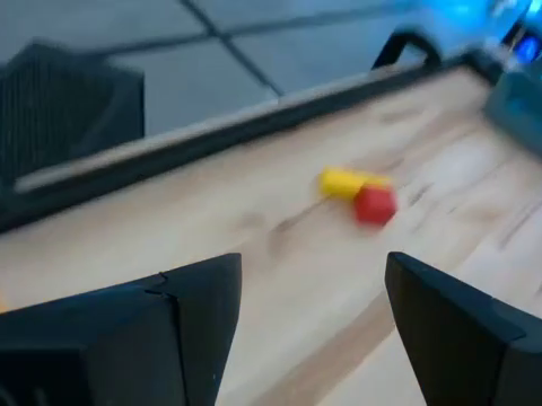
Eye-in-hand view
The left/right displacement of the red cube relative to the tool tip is 3 in to the right.
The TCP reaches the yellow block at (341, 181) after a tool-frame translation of 2 in to the right, 2 in down and 10 in forward.
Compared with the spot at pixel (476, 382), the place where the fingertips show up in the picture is higher.
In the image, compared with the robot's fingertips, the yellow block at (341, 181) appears higher.
